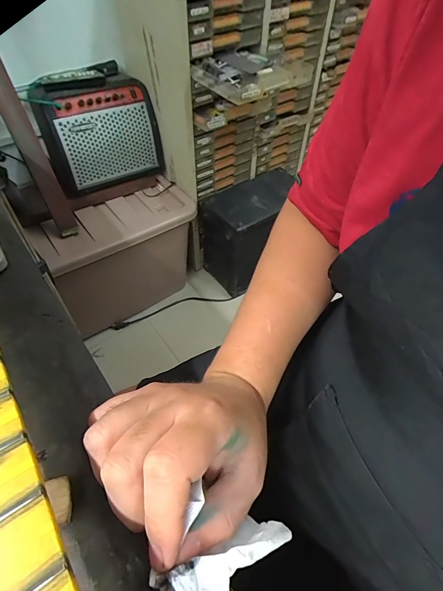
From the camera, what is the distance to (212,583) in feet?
0.507

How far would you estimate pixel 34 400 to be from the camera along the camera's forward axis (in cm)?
23.5

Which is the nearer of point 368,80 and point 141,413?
point 141,413

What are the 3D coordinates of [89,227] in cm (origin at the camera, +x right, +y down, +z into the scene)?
(-40.9, -21.2, 102.6)

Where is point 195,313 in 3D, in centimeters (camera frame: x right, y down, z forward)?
(-9.8, 6.9, 123.8)

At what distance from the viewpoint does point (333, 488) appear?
297mm

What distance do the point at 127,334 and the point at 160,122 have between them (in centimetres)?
69.7

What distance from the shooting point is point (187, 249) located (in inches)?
46.57

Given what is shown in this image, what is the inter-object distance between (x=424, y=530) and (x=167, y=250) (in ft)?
3.104

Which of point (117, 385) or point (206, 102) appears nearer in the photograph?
point (206, 102)

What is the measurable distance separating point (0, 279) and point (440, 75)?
0.364 m

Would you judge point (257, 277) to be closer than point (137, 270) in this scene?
Yes

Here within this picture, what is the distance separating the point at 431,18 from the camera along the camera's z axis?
18.2 centimetres

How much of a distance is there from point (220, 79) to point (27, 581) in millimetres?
896

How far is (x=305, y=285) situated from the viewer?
349 millimetres

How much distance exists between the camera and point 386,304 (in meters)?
0.205

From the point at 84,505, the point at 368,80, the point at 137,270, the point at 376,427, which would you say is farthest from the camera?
the point at 137,270

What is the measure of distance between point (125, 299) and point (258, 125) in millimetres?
711

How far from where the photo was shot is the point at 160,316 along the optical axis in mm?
1223

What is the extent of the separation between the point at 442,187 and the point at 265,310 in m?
0.179

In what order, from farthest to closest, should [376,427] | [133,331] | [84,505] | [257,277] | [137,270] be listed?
[133,331]
[137,270]
[257,277]
[376,427]
[84,505]

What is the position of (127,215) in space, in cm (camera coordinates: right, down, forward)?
(-30.4, -25.8, 106.9)

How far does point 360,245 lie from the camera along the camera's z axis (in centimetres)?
21.6
